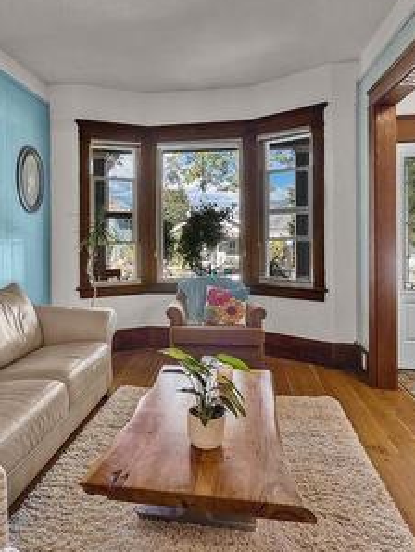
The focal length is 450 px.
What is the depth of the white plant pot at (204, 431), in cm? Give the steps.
Endpoints: (197, 415), (197, 449)
Real size ≈ 13.5 cm
Apparent size = 449 - 415 = 34 px
Depth = focal length × real size / apparent size = 450 × 13.5 / 34 = 178.7 cm
